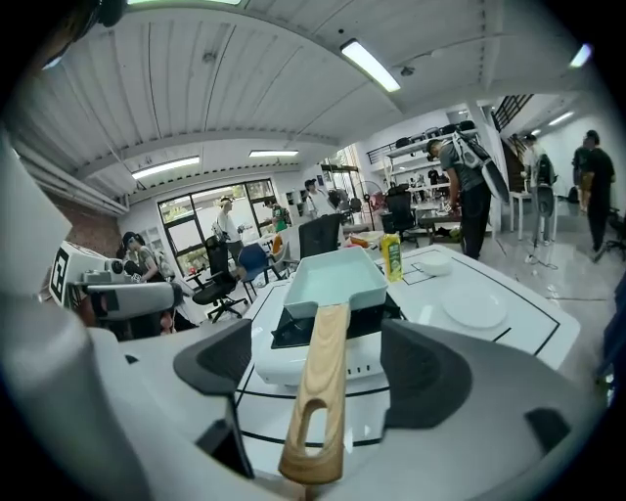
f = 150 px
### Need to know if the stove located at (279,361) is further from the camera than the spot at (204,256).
No

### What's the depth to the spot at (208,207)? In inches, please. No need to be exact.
Somewhere near 144 inches.

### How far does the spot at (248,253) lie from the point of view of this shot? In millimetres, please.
It's about 2176 millimetres away.

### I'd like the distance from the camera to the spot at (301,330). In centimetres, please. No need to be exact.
Estimated at 22 centimetres.

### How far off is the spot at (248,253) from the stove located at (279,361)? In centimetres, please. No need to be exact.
Close to 221 centimetres.

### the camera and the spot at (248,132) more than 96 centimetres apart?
Yes

